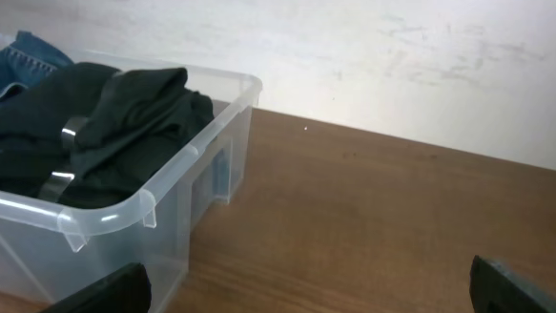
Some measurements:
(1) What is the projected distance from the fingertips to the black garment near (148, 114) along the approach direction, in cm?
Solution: about 16.1cm
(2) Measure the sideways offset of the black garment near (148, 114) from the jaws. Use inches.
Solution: 4.6in left
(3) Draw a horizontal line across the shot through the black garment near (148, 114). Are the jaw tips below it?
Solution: yes
